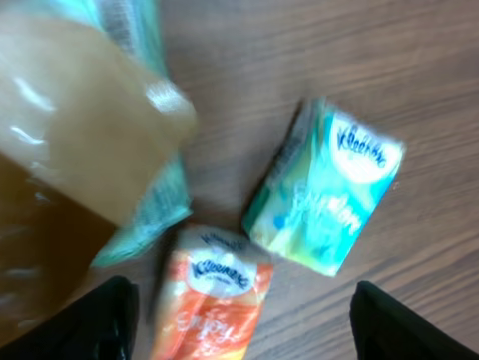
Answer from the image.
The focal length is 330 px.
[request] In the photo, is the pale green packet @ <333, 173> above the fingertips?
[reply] Yes.
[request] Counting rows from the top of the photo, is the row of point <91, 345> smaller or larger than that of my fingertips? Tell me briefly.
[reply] The row number is larger for point <91, 345>.
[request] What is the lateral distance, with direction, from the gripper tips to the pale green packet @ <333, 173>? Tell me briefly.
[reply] 4.2 cm right or so.
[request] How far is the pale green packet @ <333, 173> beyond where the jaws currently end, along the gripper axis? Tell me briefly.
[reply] Looks like 6.2 cm.
